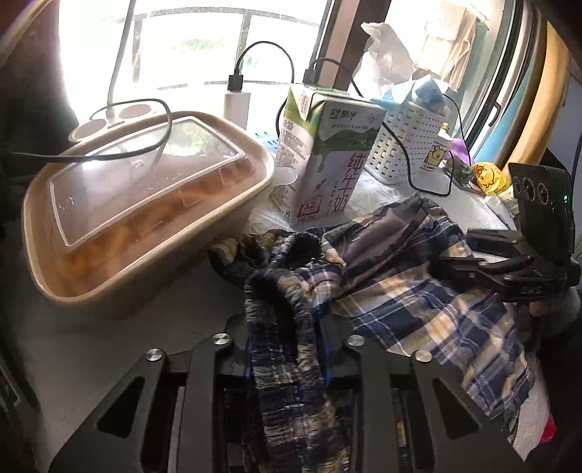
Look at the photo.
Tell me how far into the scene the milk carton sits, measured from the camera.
Close to 5.9 inches.
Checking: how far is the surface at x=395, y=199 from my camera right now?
Around 9.5 inches.
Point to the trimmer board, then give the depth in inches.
I don't see the trimmer board anywhere in the frame.
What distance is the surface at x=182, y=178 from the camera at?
The surface at x=182, y=178 sits about 4.2 inches away.
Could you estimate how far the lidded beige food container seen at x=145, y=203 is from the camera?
Estimated at 3.6 inches.
